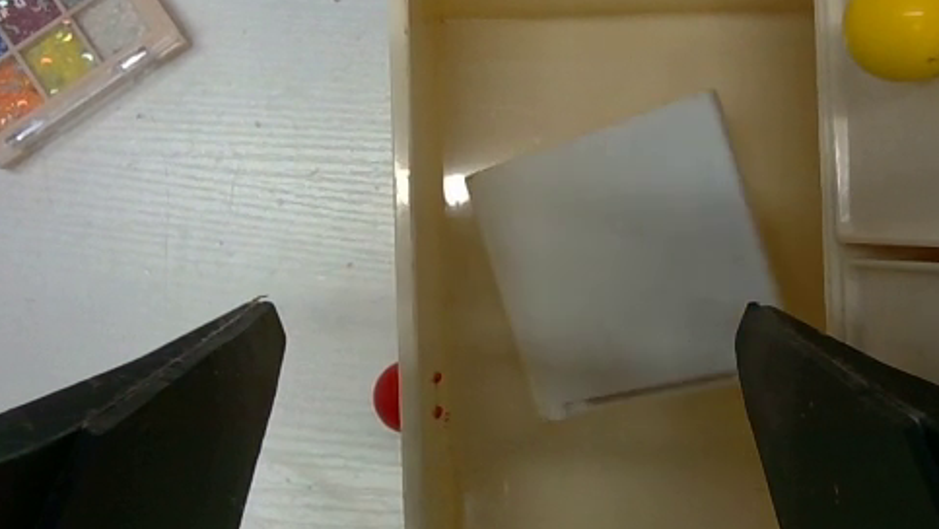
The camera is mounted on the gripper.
With 12 o'clock as straight ahead, which is closer to the direction of the yellow knob for a viewer in front of the camera looking back at it: 9 o'clock or 3 o'clock?
Answer: 9 o'clock
Along the camera's left-right direction, which way would the yellow knob have to move to get closer to the glitter eyeshadow palette: right or left?
Answer: left
